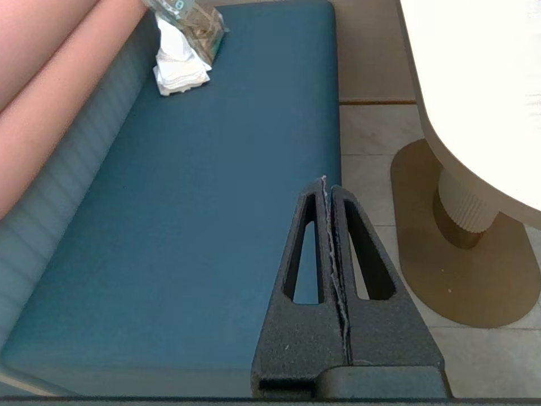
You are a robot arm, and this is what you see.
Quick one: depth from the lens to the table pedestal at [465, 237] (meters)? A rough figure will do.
The z-distance from the camera to the table pedestal at [465, 237] is 1.04 m.
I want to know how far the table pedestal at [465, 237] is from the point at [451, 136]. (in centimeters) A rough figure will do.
The point at [451, 136] lies at a distance from the table pedestal at [465, 237] of about 83 cm.
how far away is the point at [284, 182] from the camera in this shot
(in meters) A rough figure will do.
The estimated depth of the point at [284, 182] from the camera is 0.71 m.
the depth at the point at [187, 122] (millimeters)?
Relative to the camera, the point at [187, 122] sits at a depth of 866 mm.
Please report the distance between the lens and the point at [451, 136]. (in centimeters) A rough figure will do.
The camera sees the point at [451, 136] at a depth of 34 cm.
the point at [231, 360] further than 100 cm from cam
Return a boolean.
false
